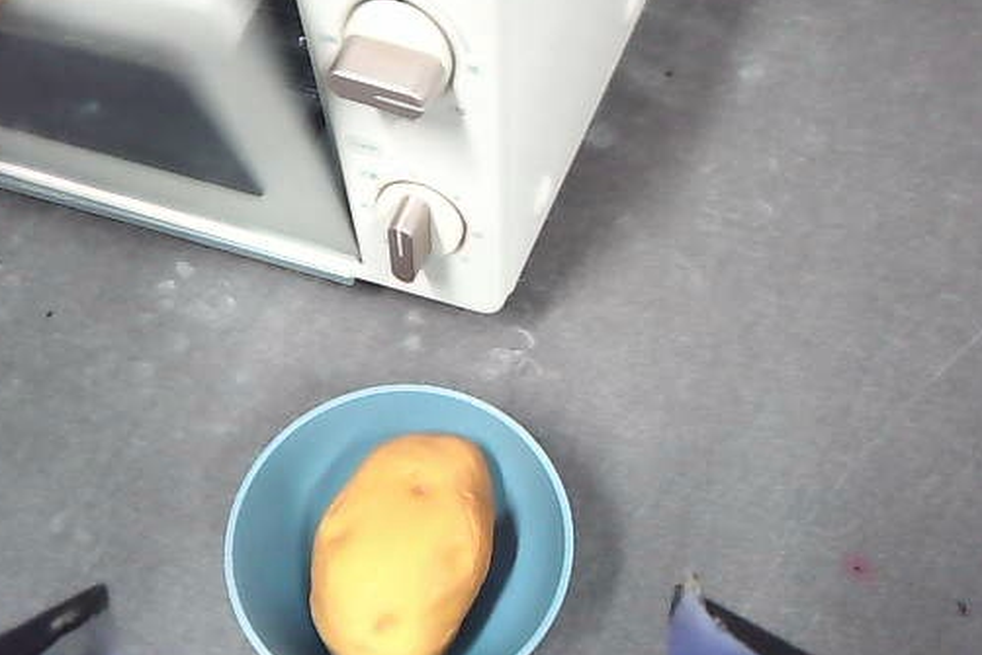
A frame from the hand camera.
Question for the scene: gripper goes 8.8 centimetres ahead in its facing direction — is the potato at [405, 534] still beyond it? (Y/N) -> Y
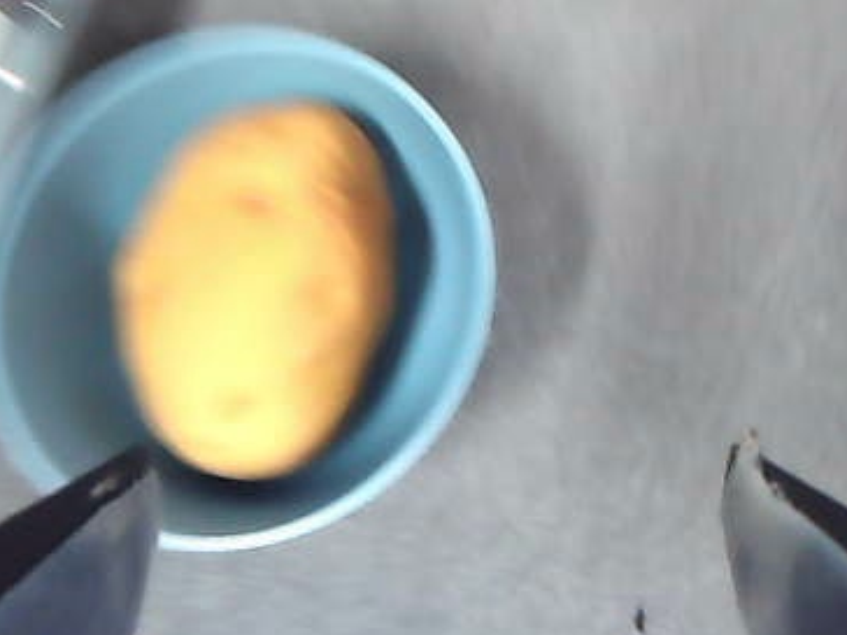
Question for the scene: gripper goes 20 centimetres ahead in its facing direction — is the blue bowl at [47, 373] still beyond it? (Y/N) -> N
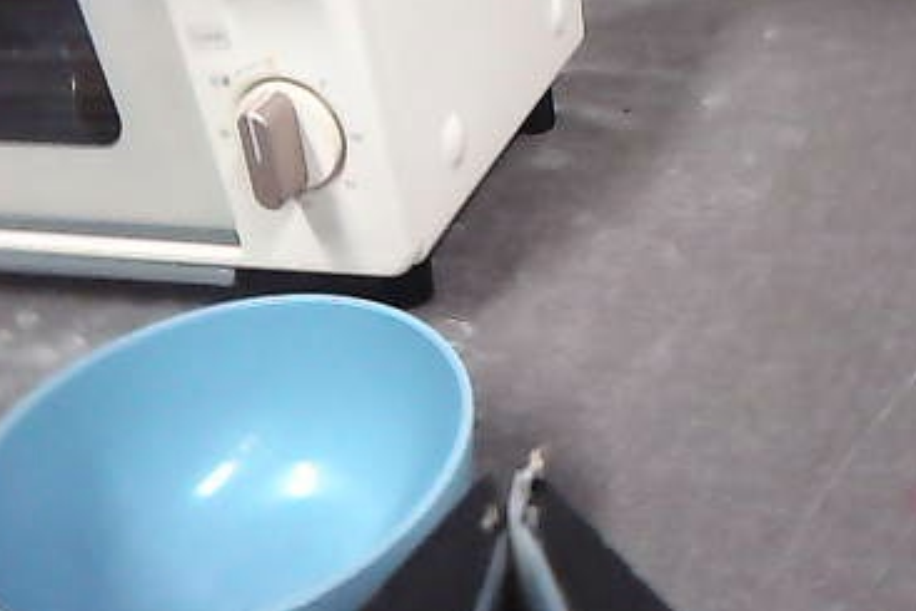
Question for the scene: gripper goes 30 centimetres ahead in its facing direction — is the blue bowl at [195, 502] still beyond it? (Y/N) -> N
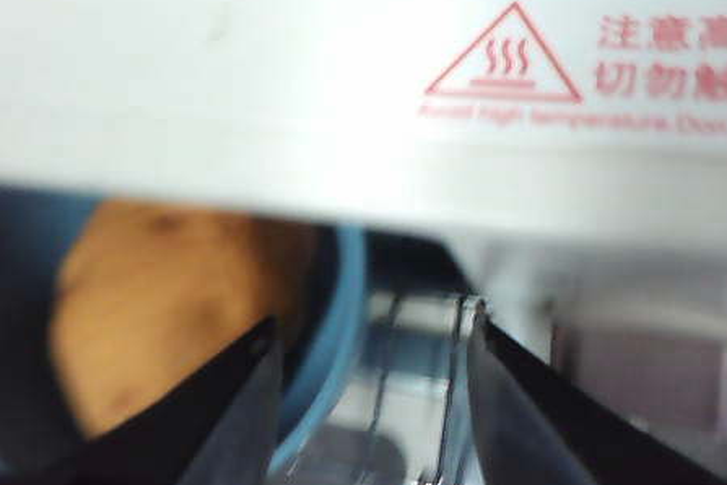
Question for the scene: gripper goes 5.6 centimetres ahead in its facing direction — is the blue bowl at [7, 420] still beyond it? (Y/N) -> N
